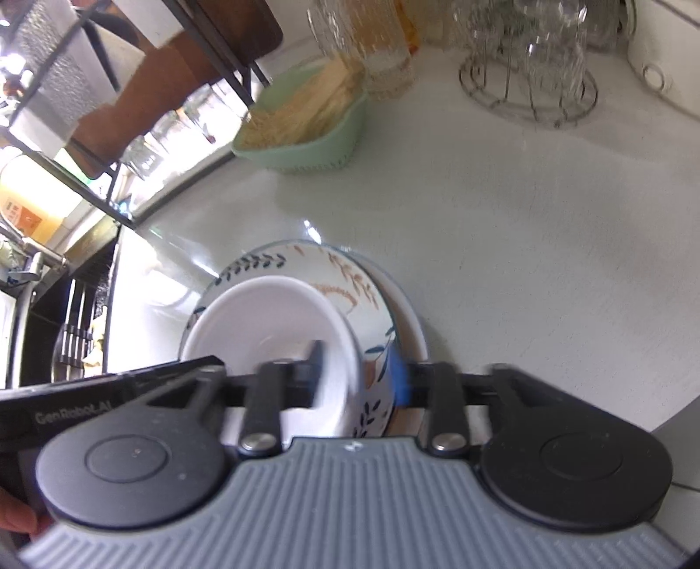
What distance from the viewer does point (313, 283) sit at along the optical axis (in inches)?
9.53

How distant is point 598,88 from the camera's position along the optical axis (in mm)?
255

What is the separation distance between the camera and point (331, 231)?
29.4 cm

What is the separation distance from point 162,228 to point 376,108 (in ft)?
1.096

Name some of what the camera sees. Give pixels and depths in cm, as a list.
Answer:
- floral bowl [341,272]: 22.3 cm
- white bowls [271,324]: 17.3 cm
- plate [414,328]: 19.6 cm

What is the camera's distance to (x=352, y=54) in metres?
0.304

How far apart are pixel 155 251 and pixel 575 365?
0.489 meters

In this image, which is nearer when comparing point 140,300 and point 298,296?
point 298,296

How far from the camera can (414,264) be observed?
25.3 cm

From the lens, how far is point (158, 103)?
1.189 feet

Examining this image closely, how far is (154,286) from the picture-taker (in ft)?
1.187

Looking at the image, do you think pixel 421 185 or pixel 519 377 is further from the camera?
pixel 421 185

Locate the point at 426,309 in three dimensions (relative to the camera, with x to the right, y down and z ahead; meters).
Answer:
(0.054, 0.031, 0.235)

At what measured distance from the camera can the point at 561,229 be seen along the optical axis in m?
0.220

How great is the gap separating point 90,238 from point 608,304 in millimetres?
843

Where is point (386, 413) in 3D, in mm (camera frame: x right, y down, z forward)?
(18, 81, 167)

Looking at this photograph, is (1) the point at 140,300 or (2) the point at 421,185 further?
(1) the point at 140,300

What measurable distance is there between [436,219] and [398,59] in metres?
0.205
